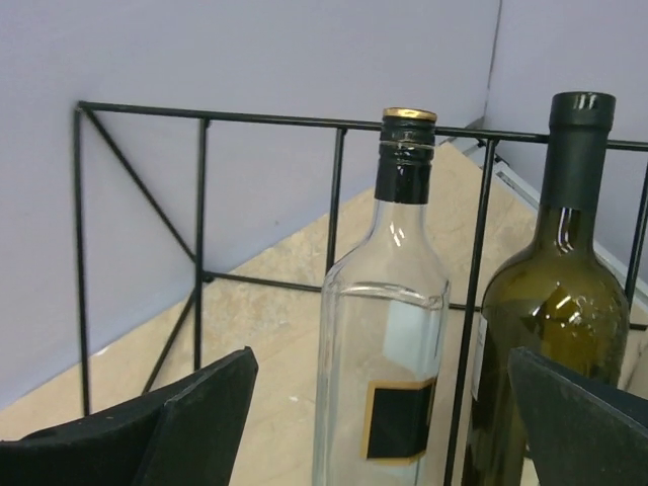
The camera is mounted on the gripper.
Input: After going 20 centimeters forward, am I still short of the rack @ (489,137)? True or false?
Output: false
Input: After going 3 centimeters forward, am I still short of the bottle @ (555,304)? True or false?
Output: true
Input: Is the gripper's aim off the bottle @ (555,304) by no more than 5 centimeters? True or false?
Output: false
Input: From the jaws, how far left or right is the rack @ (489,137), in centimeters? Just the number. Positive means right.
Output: 5.9
